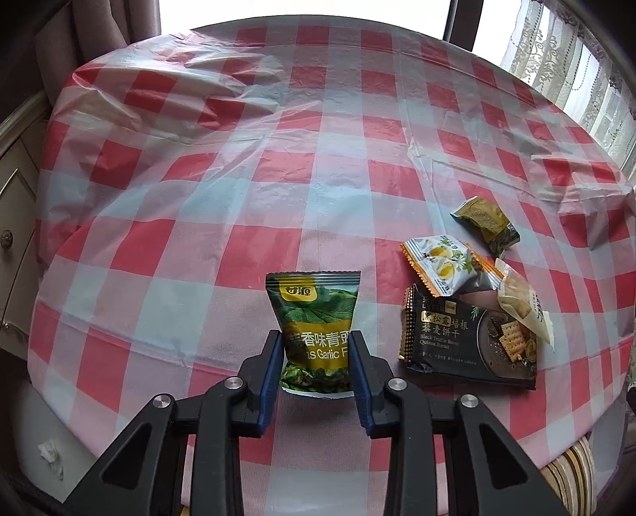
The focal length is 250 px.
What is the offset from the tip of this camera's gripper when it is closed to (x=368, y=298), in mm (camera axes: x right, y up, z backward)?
(37, 18, -32)

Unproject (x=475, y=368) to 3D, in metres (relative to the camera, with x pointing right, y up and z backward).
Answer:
(0.103, -0.061, -0.123)

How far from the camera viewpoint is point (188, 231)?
184mm

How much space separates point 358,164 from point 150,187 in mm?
227

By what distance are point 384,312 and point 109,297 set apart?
0.714 ft

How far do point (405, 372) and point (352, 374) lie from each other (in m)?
0.057

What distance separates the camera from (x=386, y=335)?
0.150 m

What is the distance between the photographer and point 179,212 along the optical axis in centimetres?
19.4

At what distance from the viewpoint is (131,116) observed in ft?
0.628

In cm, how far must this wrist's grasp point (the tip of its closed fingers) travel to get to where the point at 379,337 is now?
4.7

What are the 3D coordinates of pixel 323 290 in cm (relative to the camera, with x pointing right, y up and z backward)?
(0.5, -0.8, -12.4)

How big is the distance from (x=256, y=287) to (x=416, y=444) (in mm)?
136

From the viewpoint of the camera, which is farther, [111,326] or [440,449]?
[111,326]

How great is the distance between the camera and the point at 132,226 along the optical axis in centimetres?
18.5

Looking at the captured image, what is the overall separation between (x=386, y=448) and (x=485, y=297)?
12.8 cm

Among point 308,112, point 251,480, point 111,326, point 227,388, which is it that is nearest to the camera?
point 227,388

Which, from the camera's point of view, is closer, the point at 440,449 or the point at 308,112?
the point at 440,449

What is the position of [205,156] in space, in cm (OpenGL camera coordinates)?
(-12.5, 13.6, -24.0)

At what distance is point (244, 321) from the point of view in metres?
0.151

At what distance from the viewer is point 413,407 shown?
0.064 meters

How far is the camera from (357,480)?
0.103 meters

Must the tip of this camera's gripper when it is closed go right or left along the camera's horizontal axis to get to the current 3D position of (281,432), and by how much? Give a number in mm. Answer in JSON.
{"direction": "left", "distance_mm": 18}

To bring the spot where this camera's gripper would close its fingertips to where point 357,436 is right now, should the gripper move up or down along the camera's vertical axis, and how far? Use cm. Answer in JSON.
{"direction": "down", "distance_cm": 6.0}

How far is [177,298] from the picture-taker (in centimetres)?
15.6

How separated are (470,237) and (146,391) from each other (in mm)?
293

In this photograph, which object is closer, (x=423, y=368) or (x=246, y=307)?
(x=423, y=368)

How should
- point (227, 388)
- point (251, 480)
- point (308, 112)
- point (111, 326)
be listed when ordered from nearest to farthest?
1. point (227, 388)
2. point (251, 480)
3. point (111, 326)
4. point (308, 112)
